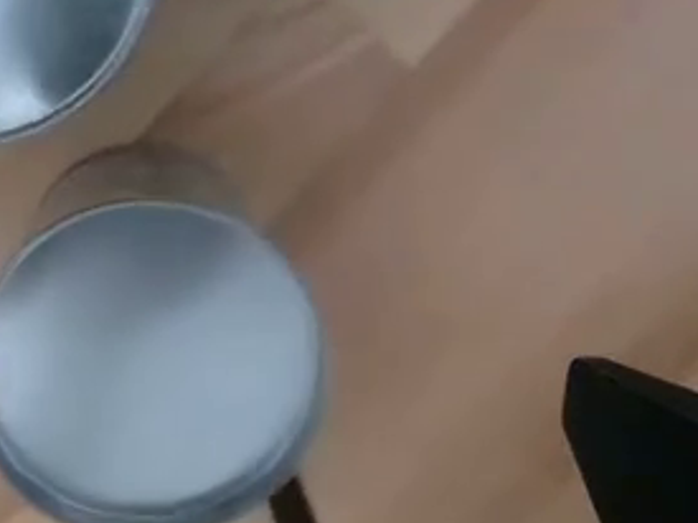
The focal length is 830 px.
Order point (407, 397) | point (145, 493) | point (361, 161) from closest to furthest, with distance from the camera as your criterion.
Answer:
point (145, 493)
point (361, 161)
point (407, 397)

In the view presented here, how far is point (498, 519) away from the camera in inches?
11.56

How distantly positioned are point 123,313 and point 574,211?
0.171 m

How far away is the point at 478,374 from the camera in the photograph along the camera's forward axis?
0.278 meters

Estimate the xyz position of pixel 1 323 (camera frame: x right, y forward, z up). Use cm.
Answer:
(-6.0, 13.5, -1.1)

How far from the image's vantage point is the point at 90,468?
149 millimetres

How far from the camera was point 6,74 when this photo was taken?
128 millimetres

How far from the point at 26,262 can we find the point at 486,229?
6.41 inches

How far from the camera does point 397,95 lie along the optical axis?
0.248 m

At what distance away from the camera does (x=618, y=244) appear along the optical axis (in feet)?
0.914

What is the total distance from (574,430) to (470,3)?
0.165m

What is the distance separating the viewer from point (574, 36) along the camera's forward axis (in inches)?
10.14

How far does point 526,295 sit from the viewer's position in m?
0.275

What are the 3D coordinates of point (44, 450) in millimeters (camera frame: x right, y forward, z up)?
(-56, 145, -35)

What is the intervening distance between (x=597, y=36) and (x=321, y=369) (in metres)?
0.155

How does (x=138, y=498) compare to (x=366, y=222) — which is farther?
(x=366, y=222)

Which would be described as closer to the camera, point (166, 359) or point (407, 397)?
point (166, 359)

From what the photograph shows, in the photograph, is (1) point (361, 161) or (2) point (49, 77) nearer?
(2) point (49, 77)

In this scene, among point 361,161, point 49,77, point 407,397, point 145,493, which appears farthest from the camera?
point 407,397

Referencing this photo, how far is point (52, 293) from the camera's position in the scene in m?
0.136

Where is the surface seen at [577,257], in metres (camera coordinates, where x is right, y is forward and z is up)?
(0.070, 0.276, 0.001)

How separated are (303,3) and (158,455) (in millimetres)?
138

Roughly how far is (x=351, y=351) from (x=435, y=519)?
0.225 ft
